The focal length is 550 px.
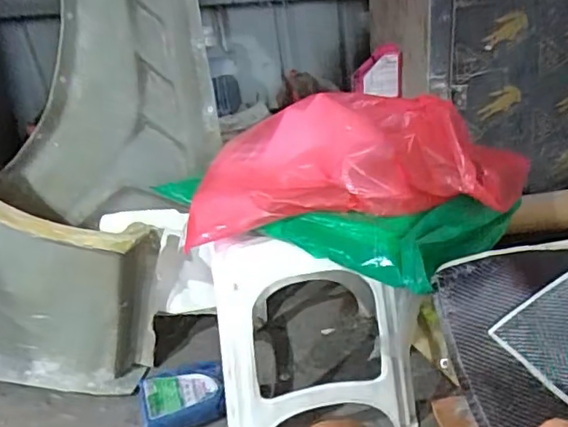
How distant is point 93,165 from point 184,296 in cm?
34.6

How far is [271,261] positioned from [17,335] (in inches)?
25.76

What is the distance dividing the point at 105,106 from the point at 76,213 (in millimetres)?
247

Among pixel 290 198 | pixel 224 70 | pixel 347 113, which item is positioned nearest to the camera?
pixel 290 198

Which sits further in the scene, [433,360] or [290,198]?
[433,360]

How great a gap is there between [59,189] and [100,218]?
4.25 inches

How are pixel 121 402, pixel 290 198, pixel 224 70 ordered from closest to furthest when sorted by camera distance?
pixel 290 198
pixel 121 402
pixel 224 70

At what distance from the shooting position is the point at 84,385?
1.215 m

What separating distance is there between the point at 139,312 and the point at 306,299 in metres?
0.381

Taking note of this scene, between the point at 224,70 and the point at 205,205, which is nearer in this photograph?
the point at 205,205

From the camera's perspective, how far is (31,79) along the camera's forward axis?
1.896 metres

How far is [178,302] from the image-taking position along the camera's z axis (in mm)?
1271

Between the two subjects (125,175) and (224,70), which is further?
(224,70)

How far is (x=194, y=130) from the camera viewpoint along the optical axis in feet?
4.048

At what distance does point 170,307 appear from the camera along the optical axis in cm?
126.8

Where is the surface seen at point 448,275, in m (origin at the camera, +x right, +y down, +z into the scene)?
(0.224, 0.084, 0.742)

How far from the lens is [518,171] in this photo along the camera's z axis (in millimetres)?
887

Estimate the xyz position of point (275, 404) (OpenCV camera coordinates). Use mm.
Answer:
(-11, 321, 971)

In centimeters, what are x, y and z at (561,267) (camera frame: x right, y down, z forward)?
(37.7, 7.4, 72.4)

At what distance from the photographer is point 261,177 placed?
35.71 inches

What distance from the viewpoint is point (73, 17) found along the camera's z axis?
1180mm

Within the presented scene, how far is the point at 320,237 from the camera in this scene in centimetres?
83.0

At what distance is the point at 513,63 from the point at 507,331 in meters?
0.726
